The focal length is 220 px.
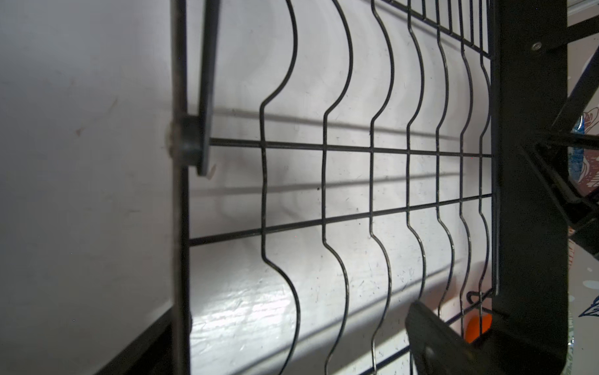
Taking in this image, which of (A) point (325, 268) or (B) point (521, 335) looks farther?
(B) point (521, 335)

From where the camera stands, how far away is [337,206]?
15.3 centimetres

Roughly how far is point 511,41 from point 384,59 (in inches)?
6.17

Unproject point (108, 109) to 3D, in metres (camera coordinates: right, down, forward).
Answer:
(-0.079, -0.030, 0.090)

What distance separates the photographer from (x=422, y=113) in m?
0.20

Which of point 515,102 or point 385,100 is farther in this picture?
point 515,102

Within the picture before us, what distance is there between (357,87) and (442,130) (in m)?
0.12

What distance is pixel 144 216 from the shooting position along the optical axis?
3.84 inches

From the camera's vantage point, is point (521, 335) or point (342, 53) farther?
point (521, 335)

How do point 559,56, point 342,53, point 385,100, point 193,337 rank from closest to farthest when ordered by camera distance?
point 193,337
point 342,53
point 385,100
point 559,56

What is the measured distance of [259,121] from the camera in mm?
121

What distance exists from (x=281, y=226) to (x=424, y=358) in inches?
3.33

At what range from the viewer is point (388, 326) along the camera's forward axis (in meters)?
0.19

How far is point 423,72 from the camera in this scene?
0.19 m

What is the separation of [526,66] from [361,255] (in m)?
0.23

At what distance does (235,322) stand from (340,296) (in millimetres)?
76

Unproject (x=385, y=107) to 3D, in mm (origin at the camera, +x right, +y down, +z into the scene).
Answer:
(66, -57, 169)

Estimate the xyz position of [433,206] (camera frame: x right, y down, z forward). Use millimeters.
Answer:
(130, 17, 215)

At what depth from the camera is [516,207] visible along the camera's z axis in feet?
0.69

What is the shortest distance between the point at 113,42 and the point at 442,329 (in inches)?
6.33

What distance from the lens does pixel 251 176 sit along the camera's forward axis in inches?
4.80

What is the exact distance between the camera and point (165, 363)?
3.10 inches

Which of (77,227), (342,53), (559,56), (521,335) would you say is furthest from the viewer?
(521,335)
